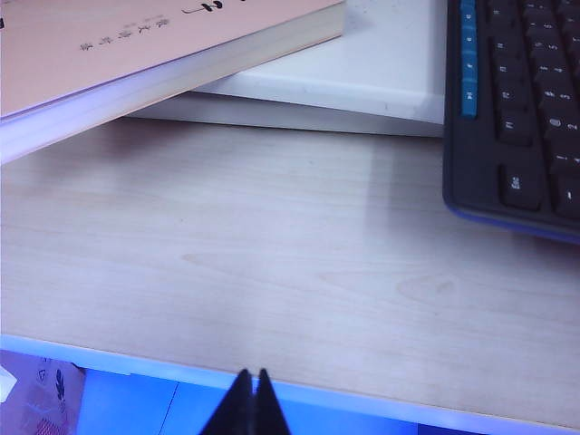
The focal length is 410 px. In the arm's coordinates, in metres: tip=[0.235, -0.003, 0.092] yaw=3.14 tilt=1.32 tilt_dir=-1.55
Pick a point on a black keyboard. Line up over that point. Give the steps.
Black keyboard: at (512, 109)
Spot straight below the gripper: below the picture
Offset right in the picture ≈ 0.099 m
Offset up in the picture ≈ 0.118 m
Picture right, in the arm's axes = (cos(yaw), sin(yaw)) = (cos(3.14), sin(3.14)) = (-1.000, 0.002)
Picture up, in the arm's axes = (-sin(yaw), cos(yaw)) = (-0.002, -1.000)
Move = offset right * picture right + offset up * picture up = 0.099 * (-1.000, 0.002) + 0.118 * (-0.002, -1.000) = (-0.099, -0.118) m
Target = tip + move = (0.235, -0.003) + (-0.099, -0.118) = (0.136, -0.121) m
Distance to move = sqrt((-0.099)^2 + (-0.118)^2) = 0.154 m
Lined up already (within 0.02 m)? 0.154 >= 0.02, so no
